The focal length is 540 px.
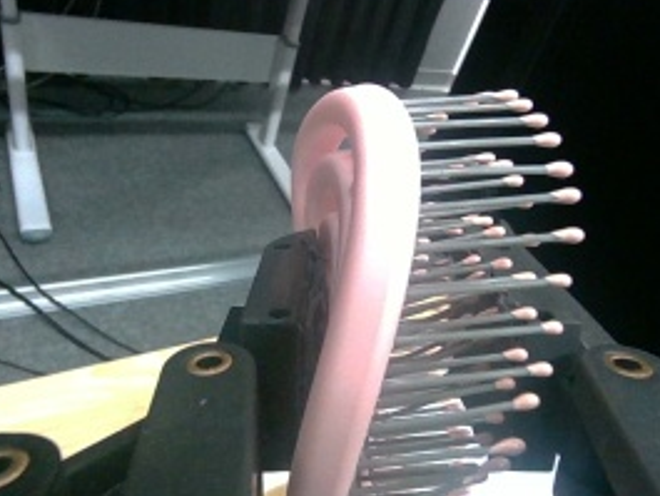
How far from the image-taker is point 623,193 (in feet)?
3.626

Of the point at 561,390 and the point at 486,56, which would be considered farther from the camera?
the point at 486,56

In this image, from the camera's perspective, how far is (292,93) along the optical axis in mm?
2335

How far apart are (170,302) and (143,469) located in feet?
4.238

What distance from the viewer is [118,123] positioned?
1787mm

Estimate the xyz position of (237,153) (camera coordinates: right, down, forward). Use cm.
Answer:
(-31.0, -31.9, 184.1)

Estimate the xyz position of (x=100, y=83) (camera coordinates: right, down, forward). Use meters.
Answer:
(-0.814, -0.584, 1.939)

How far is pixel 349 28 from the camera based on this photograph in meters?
2.310

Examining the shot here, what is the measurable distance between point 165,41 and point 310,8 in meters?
0.846

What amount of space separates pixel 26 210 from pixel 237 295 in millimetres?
557

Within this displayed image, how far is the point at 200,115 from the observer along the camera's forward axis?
196.0 cm

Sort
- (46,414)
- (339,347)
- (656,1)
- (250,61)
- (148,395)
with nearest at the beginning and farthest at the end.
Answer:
(339,347) → (46,414) → (148,395) → (656,1) → (250,61)

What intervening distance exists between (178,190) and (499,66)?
0.950 metres

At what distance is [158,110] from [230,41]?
450 millimetres

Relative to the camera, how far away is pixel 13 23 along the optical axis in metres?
1.308

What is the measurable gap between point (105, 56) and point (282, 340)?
1.613 m

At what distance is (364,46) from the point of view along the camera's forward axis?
239.9 cm

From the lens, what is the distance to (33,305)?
1.179 m

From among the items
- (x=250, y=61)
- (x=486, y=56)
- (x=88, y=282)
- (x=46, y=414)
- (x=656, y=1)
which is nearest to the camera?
(x=46, y=414)

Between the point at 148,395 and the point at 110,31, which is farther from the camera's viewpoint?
the point at 110,31

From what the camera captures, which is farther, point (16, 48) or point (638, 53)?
point (16, 48)

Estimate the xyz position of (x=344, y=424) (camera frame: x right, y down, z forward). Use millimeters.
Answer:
(2, 20, 61)

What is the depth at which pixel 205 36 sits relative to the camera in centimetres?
155.5
